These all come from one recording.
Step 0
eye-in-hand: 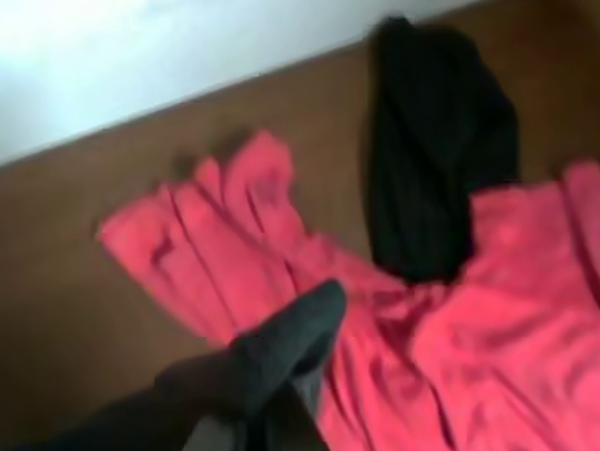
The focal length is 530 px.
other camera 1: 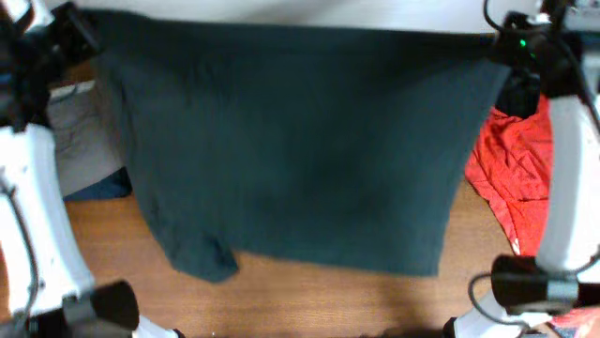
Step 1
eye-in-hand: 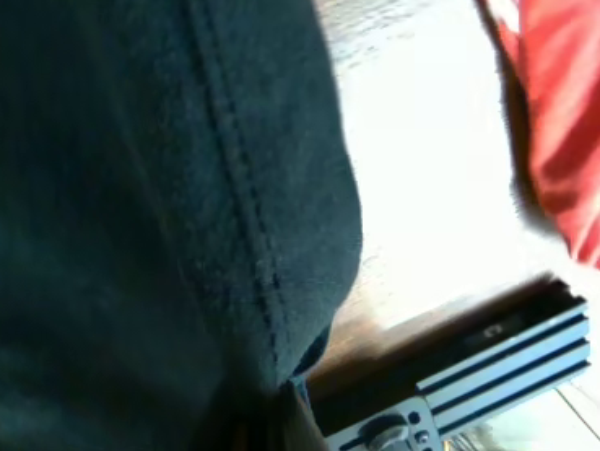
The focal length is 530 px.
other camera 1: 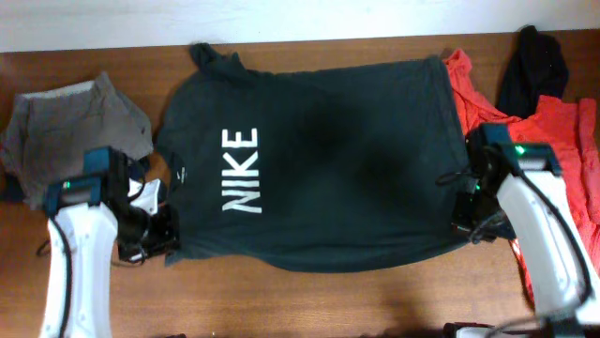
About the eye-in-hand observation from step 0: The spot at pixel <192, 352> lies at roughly 463mm from the camera.
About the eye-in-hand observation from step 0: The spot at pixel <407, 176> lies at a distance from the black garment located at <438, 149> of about 39mm.
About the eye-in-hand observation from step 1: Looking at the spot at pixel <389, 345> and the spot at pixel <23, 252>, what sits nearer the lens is the spot at pixel <23, 252>.
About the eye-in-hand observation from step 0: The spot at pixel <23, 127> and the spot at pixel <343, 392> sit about 381mm from each other.
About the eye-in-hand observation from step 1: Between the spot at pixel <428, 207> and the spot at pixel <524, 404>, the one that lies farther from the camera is the spot at pixel <524, 404>.
